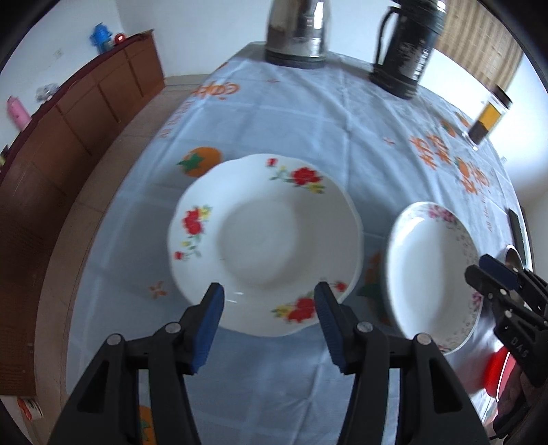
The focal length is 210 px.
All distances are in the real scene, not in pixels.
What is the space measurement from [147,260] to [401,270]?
0.905 feet

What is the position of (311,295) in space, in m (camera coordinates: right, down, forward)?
(0.037, 0.052, 0.171)

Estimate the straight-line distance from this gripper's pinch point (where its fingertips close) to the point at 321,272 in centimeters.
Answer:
7.3

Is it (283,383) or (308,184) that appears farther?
(308,184)

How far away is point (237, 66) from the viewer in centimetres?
36.7

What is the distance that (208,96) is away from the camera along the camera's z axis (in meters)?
0.311

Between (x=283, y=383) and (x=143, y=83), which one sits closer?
(x=283, y=383)

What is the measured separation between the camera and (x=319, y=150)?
0.260 m

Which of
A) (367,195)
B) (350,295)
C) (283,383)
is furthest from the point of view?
(367,195)

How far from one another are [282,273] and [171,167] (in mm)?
194

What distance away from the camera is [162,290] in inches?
7.31

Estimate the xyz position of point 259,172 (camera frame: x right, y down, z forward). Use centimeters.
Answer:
(-0.9, -6.5, 21.5)

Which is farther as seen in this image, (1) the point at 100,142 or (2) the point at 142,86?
(2) the point at 142,86

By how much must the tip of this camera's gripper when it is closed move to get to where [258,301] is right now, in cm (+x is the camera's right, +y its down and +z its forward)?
(-0.9, 2.4, 4.6)

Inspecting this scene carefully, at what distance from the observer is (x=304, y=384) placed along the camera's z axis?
0.512 ft

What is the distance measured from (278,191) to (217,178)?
65mm

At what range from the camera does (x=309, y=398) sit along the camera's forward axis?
0.150 metres

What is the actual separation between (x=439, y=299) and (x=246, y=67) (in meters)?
0.559

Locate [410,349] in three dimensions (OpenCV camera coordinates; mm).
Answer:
(59, 48, 62)

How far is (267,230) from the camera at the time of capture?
8.24 inches

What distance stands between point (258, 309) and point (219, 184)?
0.128 meters

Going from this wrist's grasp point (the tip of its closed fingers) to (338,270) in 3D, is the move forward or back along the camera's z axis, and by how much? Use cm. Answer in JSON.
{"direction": "forward", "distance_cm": 4.6}

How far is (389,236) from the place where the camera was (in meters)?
0.174

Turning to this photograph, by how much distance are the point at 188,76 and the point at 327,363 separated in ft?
8.109

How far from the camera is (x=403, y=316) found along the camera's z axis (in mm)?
173

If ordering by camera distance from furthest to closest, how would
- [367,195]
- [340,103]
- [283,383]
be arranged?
[340,103]
[367,195]
[283,383]

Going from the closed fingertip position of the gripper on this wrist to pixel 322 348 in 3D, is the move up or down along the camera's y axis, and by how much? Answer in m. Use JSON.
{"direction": "down", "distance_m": 0.072}
